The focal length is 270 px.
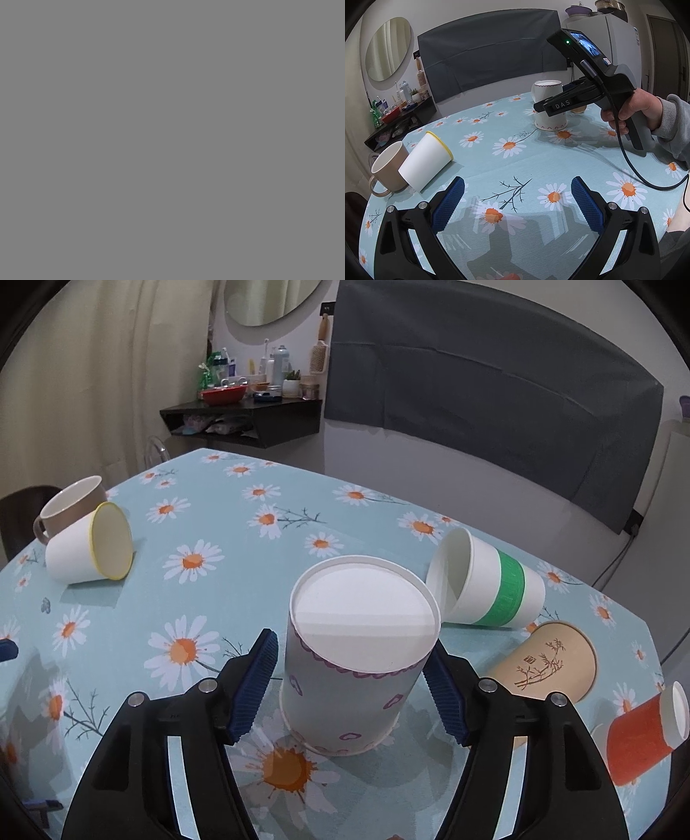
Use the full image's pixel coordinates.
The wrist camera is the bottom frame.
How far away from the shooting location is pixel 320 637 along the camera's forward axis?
0.079 metres

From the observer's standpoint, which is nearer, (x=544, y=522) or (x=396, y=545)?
(x=396, y=545)

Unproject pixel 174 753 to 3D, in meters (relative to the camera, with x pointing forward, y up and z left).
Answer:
(0.099, -0.107, 0.097)

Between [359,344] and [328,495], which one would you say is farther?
[359,344]

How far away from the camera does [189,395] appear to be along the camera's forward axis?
88.7 cm

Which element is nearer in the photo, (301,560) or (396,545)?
(301,560)

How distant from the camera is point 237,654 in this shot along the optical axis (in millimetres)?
161

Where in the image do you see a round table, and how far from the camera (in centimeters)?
(242,487), 35.0 centimeters

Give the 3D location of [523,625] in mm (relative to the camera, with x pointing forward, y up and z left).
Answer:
(185, -50, -153)

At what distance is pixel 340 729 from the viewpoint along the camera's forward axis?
3.84 inches

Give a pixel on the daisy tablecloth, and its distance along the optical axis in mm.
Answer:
[207, 522], 274 mm

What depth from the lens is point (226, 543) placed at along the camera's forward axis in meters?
0.249

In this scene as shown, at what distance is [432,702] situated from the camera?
0.150 metres

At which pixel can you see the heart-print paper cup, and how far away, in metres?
(358, 659), 0.075 metres

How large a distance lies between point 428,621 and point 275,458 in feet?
3.804

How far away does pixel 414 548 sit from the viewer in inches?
11.04

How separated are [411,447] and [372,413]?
0.179 m

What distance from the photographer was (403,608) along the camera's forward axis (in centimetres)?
9.2

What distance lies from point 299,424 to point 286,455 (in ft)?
0.831

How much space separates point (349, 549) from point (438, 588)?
96 mm
